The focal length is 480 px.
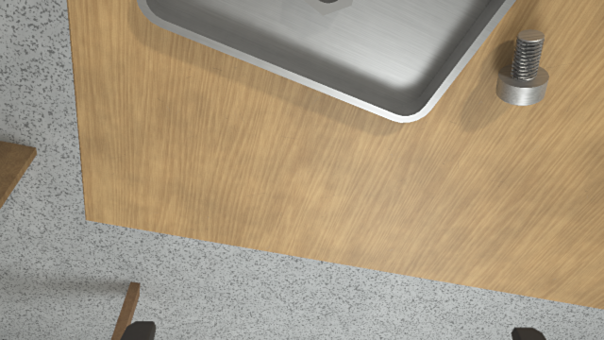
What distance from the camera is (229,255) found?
2.048 metres

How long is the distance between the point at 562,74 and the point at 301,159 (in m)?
0.245

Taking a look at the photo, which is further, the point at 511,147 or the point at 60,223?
the point at 60,223

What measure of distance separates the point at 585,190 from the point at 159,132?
0.441 m

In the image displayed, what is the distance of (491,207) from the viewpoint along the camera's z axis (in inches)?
20.45

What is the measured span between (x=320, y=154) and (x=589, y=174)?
0.901 feet

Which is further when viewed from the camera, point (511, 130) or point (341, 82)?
point (511, 130)

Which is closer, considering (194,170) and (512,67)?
(512,67)

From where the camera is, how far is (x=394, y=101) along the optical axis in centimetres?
42.6

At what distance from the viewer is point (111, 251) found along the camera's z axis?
2048mm

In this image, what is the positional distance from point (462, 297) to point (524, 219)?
1.842 meters

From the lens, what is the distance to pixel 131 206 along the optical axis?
0.531 meters

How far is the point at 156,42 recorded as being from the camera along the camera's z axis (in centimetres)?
39.6

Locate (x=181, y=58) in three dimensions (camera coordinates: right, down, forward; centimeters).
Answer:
(-10.2, -9.5, 40.5)

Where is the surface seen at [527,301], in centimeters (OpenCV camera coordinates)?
(105.7, 61.8, 223.5)

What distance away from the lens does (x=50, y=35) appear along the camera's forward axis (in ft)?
4.508

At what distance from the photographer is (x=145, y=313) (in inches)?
93.56
